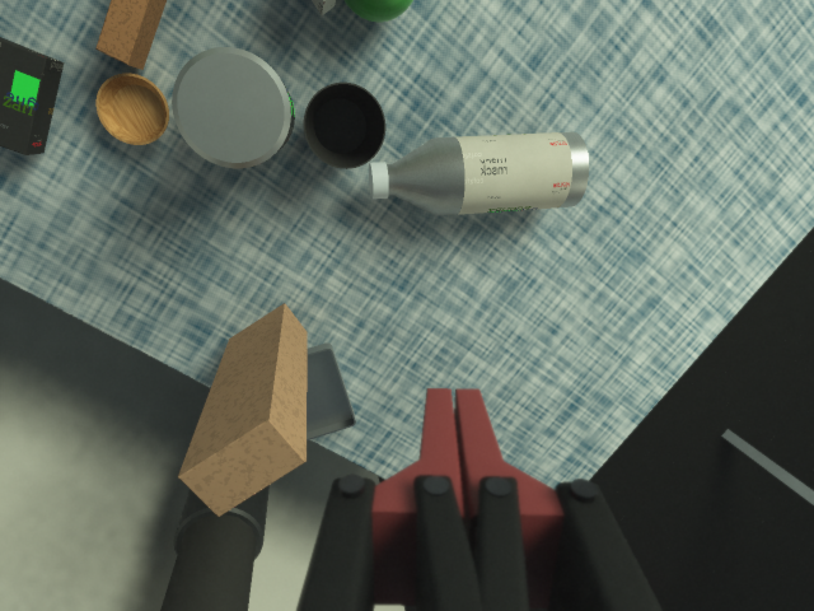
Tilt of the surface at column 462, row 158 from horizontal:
32 degrees
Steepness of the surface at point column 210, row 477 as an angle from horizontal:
0 degrees
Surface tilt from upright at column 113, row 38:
90 degrees
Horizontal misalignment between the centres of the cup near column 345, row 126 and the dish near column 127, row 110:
16 cm
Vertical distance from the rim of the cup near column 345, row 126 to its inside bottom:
6 cm
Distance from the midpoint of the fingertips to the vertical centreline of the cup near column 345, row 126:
7 cm
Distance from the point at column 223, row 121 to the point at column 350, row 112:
14 cm
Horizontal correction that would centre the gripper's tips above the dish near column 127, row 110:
18 cm
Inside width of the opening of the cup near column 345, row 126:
6 cm
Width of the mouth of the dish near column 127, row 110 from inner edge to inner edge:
5 cm
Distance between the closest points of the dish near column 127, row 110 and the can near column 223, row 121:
2 cm
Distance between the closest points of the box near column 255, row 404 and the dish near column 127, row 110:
17 cm
